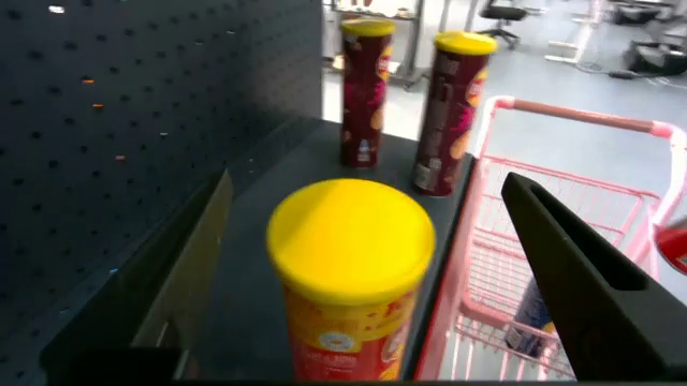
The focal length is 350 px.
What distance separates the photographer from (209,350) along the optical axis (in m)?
0.318

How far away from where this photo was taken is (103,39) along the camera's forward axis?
0.965 ft

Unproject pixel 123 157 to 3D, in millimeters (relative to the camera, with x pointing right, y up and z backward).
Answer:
(-211, 42, -335)

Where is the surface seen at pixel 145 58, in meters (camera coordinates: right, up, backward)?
(-0.190, 0.137, -0.333)

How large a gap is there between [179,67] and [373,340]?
0.355 meters

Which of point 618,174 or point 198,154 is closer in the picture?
point 198,154

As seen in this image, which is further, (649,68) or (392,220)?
(649,68)

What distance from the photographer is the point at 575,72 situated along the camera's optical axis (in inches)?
166.72

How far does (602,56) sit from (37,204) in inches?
220.50

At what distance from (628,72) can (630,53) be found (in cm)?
21.3

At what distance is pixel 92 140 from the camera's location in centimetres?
30.5

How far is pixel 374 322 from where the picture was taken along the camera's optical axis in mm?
140

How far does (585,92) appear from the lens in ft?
12.312

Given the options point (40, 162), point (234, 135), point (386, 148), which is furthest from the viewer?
point (386, 148)

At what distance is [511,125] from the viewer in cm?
306.9

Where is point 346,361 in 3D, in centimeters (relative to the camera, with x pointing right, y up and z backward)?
(0.1, -7.3, -15.9)

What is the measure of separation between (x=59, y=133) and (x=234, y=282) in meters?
0.206

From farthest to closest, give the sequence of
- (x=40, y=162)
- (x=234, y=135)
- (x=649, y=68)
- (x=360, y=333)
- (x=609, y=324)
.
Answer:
(x=649, y=68) > (x=234, y=135) > (x=40, y=162) > (x=360, y=333) > (x=609, y=324)

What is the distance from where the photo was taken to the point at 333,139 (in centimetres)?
64.5

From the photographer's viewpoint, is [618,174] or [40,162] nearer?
[40,162]

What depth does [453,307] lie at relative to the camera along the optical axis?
15.35 inches

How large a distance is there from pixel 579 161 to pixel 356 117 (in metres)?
2.742

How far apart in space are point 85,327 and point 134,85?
0.330 m
